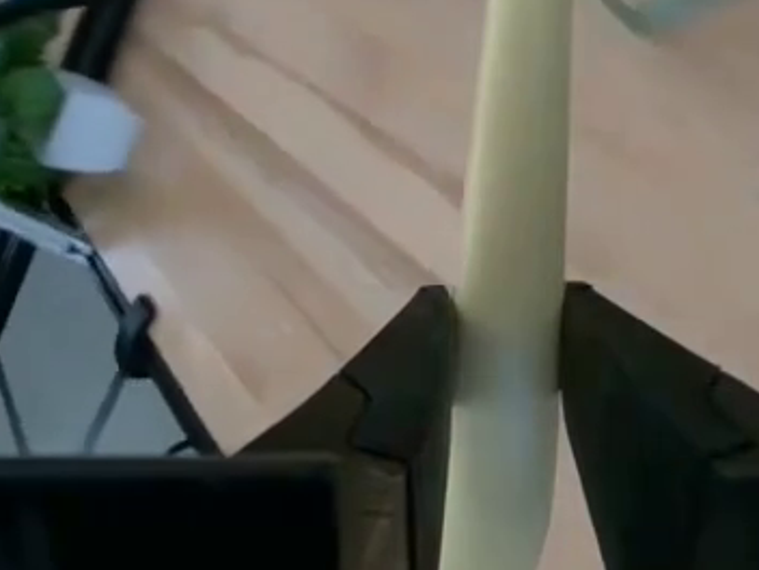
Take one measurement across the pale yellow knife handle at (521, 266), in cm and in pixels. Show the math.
True size ≈ 1.4 cm
Edge pixels: (464, 263), (563, 269)
Size in the image = √((563 − 464)² + (269 − 263)²) = 99 px
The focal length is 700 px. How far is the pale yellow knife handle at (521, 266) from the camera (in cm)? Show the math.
Depth = focal length × true size ÷ size in the image = 700 × 1.4 ÷ 99 = 9.9 cm
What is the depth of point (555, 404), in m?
0.104
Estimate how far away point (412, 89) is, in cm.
39.8
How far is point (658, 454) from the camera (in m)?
0.066
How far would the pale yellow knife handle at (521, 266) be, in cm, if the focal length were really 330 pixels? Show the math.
Depth = focal length × true size ÷ size in the image = 330 × 1.4 ÷ 99 = 4.7 cm
